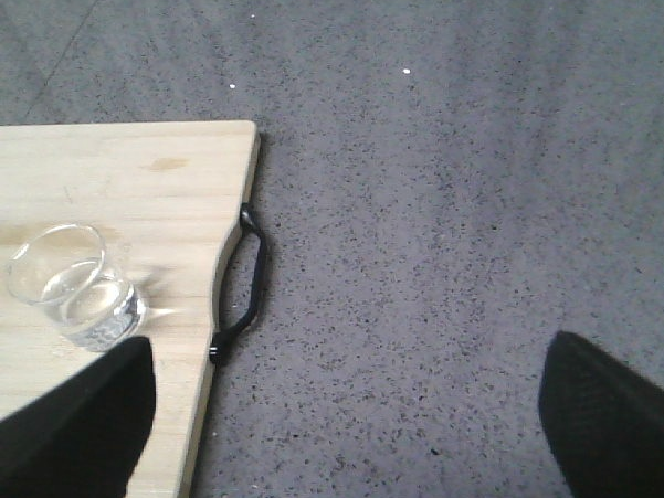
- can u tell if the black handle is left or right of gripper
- left
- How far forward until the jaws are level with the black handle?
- 172 millimetres
